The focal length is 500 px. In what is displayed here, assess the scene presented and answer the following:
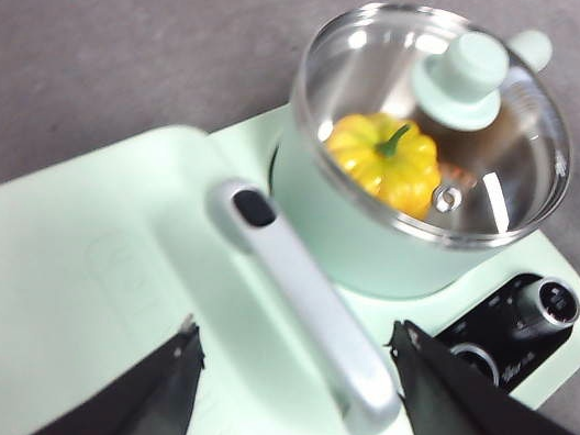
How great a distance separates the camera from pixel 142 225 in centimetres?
26.6

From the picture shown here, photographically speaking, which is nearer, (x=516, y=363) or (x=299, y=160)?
(x=299, y=160)

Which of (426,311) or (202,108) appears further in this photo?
(202,108)

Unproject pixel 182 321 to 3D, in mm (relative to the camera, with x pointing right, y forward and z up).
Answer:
(-53, 248, -51)

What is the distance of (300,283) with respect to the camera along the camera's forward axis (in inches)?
9.04

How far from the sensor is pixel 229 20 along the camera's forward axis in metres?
0.466

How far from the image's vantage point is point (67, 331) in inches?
9.24

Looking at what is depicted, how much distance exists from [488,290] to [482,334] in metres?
0.032

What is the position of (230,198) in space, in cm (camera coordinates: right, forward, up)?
(-2.9, 24.3, 0.9)

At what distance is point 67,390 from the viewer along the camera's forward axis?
0.734 feet

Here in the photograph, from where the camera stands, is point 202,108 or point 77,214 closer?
point 77,214

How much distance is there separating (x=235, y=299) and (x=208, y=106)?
0.212m

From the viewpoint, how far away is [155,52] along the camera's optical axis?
43.1 cm

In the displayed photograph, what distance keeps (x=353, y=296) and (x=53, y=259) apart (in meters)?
0.169

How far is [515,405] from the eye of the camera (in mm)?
81

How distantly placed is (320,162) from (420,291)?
114mm

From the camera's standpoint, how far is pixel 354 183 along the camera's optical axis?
0.774ft
